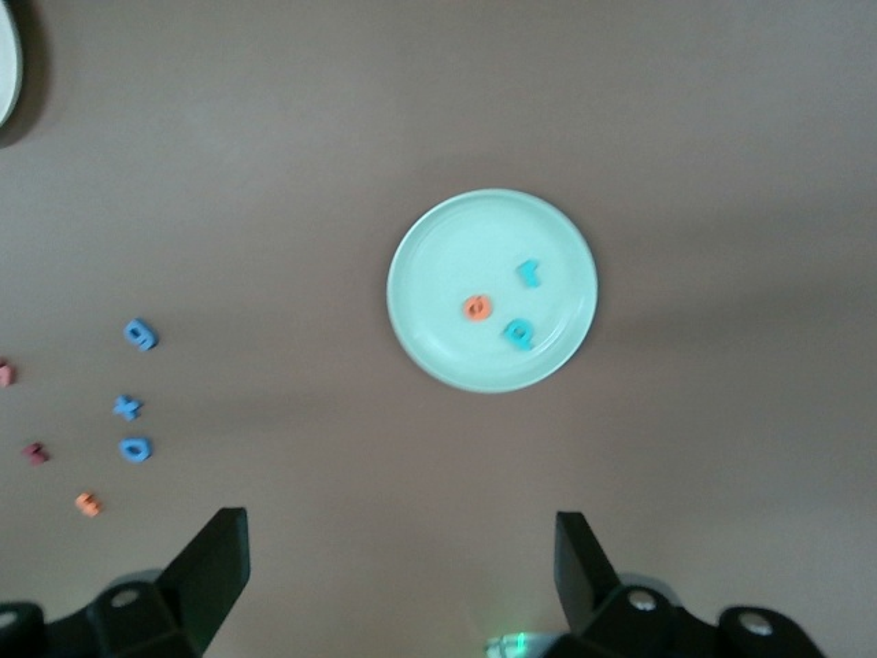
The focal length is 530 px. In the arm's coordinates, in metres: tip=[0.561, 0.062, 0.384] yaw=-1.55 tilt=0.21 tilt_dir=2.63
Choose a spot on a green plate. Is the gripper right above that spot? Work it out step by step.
Green plate: pixel (439, 276)
Spot straight below the gripper: (467, 278)
Gap right in the image ≈ -0.028 m
Gap up in the image ≈ 0.003 m
Image right, in the arm's axes = (cos(yaw), sin(yaw)) = (cos(-1.55), sin(-1.55)) = (0.021, -1.000)
Image up, in the arm's axes = (-sin(yaw), cos(yaw)) = (1.000, 0.021)
Move = gap right × image right + gap up × image up = -0.028 × (0.021, -1.000) + 0.003 × (1.000, 0.021) = (0.002, 0.028) m
Target = tip + move = (0.561, 0.062) + (0.002, 0.028) = (0.563, 0.090) m
Distance to move = √(0.002² + 0.028²) = 0.028 m
Lined up (within 0.02 m)? 0.028 ≥ 0.02, so no
